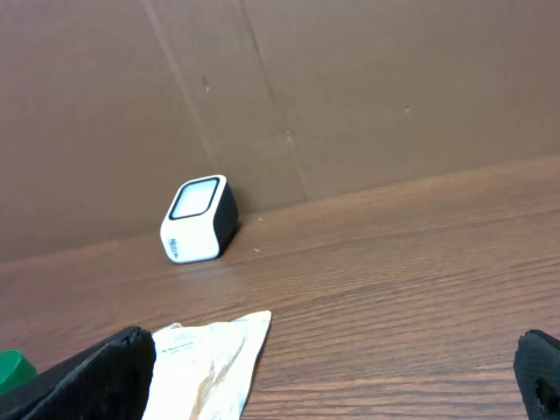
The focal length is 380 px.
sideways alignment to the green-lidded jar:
11 inches left
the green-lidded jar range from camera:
12 inches
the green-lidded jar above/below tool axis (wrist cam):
7 inches down
